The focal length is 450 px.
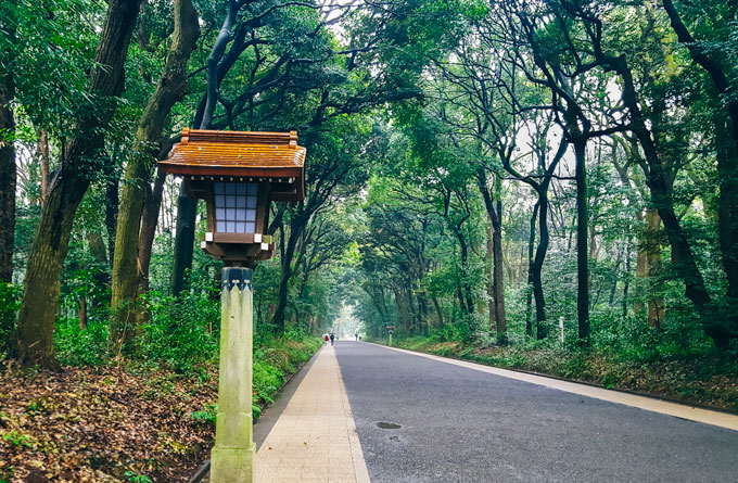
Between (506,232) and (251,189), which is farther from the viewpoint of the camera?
(506,232)

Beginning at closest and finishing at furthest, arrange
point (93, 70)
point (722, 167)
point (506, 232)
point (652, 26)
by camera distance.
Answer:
point (93, 70), point (722, 167), point (652, 26), point (506, 232)

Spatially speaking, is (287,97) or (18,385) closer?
(18,385)

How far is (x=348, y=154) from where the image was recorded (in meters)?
17.6

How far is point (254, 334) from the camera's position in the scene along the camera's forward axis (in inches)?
578

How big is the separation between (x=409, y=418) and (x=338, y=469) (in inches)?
118

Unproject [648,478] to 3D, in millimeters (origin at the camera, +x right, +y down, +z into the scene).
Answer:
(2851, 2414, 4559)

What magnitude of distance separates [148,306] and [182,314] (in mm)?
665

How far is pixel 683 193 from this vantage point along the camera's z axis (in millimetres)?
10555

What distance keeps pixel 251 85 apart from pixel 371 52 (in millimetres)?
3647

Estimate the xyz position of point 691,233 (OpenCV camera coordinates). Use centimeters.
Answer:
(777, -18, 1075)

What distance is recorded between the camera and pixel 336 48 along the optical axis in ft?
44.7

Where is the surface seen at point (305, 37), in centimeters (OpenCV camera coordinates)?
(-155, -498, 1090)

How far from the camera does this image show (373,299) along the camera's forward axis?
47.9m

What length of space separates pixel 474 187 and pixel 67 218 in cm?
1952

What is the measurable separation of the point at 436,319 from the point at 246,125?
2803 cm

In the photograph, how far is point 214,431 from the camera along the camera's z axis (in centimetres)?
635

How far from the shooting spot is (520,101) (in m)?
18.5

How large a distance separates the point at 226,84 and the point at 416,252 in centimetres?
2048

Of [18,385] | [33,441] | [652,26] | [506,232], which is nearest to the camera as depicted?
[33,441]

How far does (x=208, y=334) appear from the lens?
30.2 feet

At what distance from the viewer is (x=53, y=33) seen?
5109 mm

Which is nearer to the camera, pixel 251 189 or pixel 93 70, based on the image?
pixel 251 189
